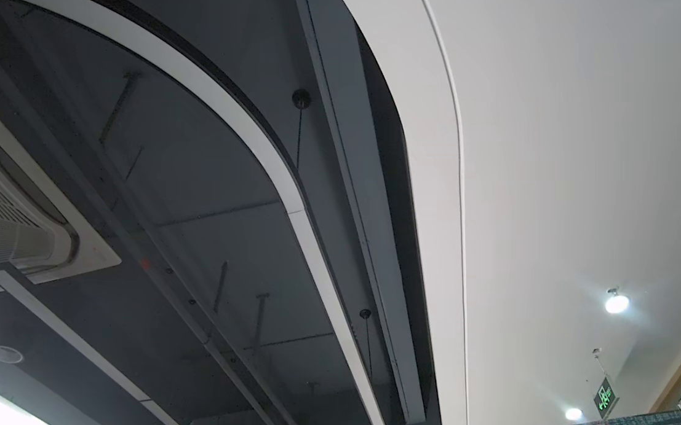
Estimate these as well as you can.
Prompt: Let me check the distance from point (521, 187) to point (286, 159). Use feet.
Response: 3.2

Prompt: Determine the distance from point (539, 186) to point (517, 15). Use feet.
Response: 2.2

Prompt: Kindly provide the distance between point (357, 201) and point (77, 198). Use feet.
Response: 4.4

Prompt: Depth of point (517, 15) from the viewer? Use feet.
Response: 4.5

Prompt: Is point (539, 186) located more distant from the camera compared to point (650, 48)?
Response: yes

Prompt: Camera-to-point (77, 198) range? Use feet.
Response: 6.5

Prompt: Ranking point (521, 187) and point (357, 201) by distance from the camera, which comes out farther?
Response: point (357, 201)

Prompt: What's the camera depth reading for point (286, 159)? Use feet.
Response: 5.6

